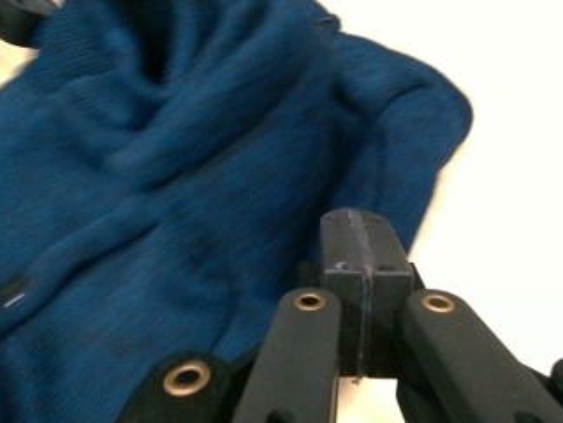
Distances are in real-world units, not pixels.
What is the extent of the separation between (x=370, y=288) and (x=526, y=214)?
11.4 cm

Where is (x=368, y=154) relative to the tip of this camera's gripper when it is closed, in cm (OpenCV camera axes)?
(2.2, -3.2, 6.0)

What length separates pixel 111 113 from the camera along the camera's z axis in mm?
154

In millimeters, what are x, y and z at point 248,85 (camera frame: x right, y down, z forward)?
(-10, -41, 124)

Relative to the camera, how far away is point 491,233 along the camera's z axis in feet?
0.49

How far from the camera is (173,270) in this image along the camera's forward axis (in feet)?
0.41

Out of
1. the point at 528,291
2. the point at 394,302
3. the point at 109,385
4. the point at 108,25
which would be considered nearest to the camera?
the point at 394,302

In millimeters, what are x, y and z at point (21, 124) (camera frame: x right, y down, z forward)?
(-104, -35, 162)

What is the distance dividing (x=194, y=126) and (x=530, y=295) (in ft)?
0.44

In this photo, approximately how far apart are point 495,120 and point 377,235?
0.411ft

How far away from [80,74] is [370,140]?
0.13 meters

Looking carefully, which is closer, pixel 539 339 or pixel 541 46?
pixel 539 339

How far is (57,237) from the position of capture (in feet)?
0.46

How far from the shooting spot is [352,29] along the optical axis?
0.722ft

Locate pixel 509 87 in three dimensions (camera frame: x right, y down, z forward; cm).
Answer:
(11.5, -6.3, 18.4)

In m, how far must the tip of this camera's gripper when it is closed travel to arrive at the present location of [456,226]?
0.07

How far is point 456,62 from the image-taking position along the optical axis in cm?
19.7

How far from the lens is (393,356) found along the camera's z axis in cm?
7.7

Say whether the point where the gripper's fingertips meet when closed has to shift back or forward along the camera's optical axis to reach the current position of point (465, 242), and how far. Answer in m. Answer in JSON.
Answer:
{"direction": "forward", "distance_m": 0.038}

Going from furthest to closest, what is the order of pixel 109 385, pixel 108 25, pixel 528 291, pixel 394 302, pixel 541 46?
pixel 541 46
pixel 108 25
pixel 528 291
pixel 109 385
pixel 394 302

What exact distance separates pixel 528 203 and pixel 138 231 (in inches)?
6.11

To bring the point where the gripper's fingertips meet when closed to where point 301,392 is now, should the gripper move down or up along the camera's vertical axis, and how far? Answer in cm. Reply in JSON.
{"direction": "down", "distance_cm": 1.7}

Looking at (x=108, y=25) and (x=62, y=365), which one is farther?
(x=108, y=25)

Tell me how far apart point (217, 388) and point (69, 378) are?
81mm

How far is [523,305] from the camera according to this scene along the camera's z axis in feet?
0.44

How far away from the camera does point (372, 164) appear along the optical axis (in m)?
0.17

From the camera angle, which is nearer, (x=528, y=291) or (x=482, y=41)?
(x=528, y=291)
